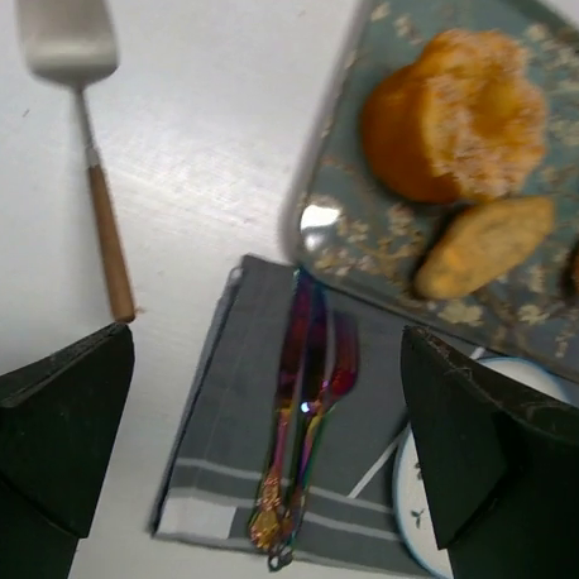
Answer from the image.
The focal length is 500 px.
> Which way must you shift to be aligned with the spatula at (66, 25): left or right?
left
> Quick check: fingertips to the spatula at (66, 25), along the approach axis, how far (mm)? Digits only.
251
